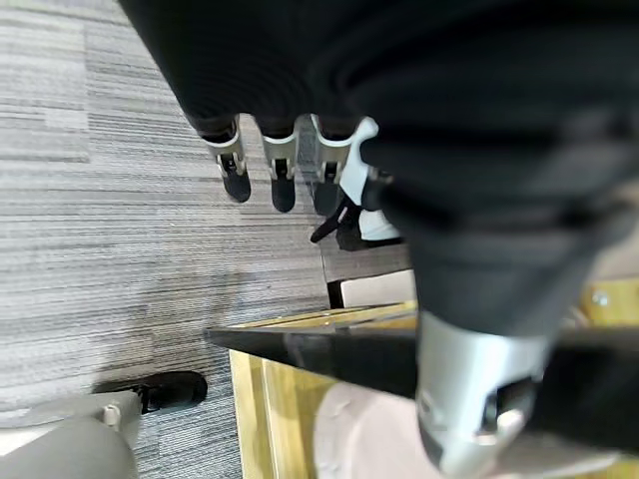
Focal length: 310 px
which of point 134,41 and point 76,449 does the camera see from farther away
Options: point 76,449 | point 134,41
point 134,41
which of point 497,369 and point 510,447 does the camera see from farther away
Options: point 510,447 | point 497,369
point 510,447
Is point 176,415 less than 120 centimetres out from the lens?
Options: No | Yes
Yes
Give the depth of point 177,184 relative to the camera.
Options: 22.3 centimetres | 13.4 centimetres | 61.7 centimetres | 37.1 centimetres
61.7 centimetres
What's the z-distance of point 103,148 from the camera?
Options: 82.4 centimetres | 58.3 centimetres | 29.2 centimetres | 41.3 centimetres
58.3 centimetres
